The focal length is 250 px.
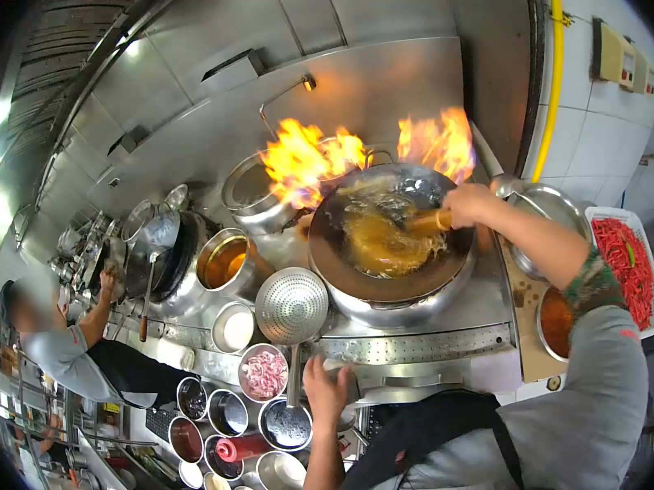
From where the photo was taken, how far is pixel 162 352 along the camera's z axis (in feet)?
2.49

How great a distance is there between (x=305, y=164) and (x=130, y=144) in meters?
1.25

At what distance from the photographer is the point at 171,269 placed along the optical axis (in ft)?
3.05

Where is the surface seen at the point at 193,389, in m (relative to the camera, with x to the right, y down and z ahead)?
(-0.447, 0.480, 0.649)

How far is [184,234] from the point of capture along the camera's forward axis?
981 millimetres

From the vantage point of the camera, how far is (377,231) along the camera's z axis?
73.0 centimetres

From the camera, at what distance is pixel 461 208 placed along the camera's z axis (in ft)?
1.33

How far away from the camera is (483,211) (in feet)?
1.15

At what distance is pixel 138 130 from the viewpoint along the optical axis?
3.537ft

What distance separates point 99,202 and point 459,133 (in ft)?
10.18

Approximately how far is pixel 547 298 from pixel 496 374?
22.3cm

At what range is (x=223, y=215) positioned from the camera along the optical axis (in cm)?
125.5

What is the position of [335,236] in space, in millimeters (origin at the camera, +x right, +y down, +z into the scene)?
(26, -25, 745)

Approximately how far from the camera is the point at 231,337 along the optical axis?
2.438 ft

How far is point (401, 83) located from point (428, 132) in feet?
1.30

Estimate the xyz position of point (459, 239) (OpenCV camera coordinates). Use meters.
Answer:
(0.336, -0.016, 0.578)

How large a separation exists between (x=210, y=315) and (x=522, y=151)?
4.262ft

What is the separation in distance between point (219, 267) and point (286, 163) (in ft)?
1.42
